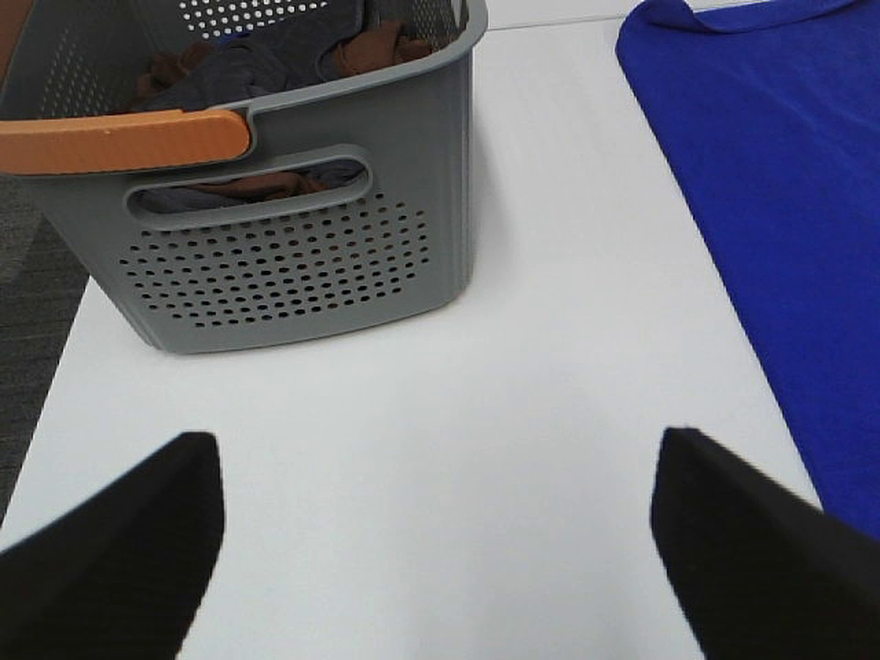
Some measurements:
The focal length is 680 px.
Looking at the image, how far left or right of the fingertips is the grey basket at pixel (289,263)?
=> Left by 8.0 centimetres
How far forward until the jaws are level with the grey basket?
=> ~26.7 centimetres
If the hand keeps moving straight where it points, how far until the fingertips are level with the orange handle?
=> ~20.3 centimetres
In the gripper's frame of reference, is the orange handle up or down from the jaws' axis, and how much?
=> Up by 3.3 centimetres
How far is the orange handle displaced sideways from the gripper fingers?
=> Left by 13.3 centimetres
